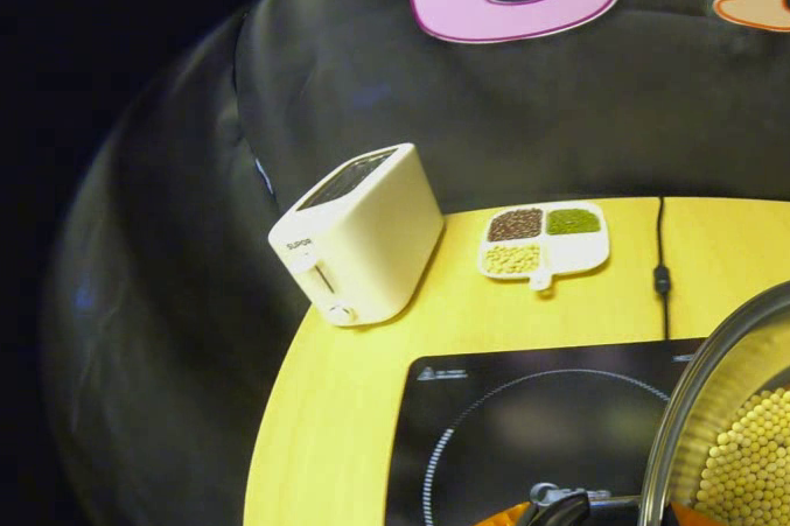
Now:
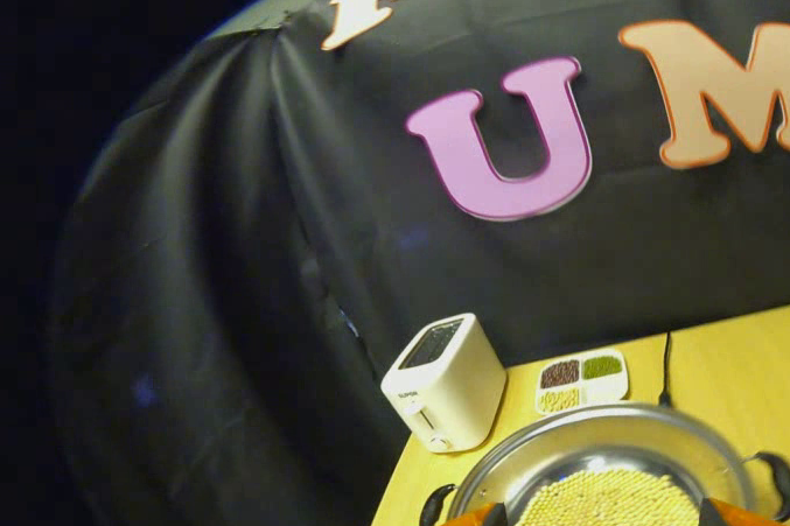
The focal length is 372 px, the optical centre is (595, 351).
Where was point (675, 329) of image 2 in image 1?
[672, 195]
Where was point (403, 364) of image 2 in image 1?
[304, 205]
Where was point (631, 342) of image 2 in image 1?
[615, 199]
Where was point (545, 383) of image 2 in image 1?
[494, 234]
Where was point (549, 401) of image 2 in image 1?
[497, 259]
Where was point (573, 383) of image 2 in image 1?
[532, 237]
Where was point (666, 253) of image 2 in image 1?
[687, 106]
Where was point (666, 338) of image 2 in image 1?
[660, 203]
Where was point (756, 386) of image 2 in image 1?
[770, 286]
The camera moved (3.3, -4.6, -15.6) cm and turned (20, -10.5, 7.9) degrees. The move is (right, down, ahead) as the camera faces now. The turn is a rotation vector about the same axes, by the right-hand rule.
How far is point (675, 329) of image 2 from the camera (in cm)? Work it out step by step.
Match in image 1: (672, 195)
Lens distortion: too large to triangulate
Estimated depth ≈ 71.2 cm
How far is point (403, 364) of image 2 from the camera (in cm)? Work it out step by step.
Match in image 1: (304, 205)
Lens distortion: too large to triangulate
Estimated depth ≈ 54.4 cm
